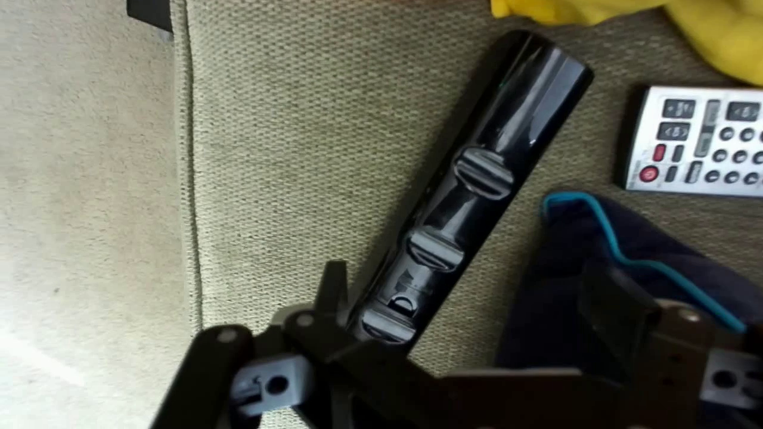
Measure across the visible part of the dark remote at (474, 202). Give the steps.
Real span ≈ 3.9 cm
Edge pixels: (433, 176), (499, 219)
Span in the image = √((499 − 433)² + (219 − 176)²) = 79 px
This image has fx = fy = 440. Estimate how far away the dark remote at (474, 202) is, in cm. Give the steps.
Distance = focal length × real span / span in the image = 440 × 3.9 / 79 = 21.7 cm
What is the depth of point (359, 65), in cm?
21.1
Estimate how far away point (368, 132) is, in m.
0.223
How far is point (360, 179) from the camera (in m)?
0.231
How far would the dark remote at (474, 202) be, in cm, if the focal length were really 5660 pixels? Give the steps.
Distance = focal length × real span / span in the image = 5660 × 3.9 / 79 = 279.4 cm
